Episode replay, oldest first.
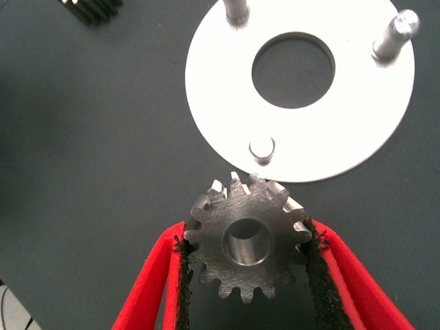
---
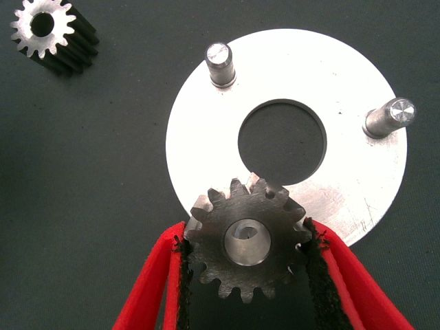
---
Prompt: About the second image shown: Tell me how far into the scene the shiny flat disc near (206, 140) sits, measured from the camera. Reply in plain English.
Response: The camera is separated from the shiny flat disc near (206, 140) by 15.2 cm.

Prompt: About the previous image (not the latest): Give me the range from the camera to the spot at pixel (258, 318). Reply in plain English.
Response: Along the camera's viewing axis, the spot at pixel (258, 318) is 15.8 cm out.

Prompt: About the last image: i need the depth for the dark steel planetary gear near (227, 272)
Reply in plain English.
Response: The dark steel planetary gear near (227, 272) appears at a camera distance of 8.7 cm.

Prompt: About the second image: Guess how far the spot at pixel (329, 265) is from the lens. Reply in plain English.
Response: The spot at pixel (329, 265) is at a depth of 7.3 cm.

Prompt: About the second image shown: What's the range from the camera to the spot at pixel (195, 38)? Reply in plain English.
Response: The depth of the spot at pixel (195, 38) is 16.6 cm.

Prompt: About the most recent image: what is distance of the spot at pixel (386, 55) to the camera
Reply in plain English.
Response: The range from the camera to the spot at pixel (386, 55) is 15.2 cm.

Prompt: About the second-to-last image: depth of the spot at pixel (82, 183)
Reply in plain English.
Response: Along the camera's viewing axis, the spot at pixel (82, 183) is 18.0 cm out.

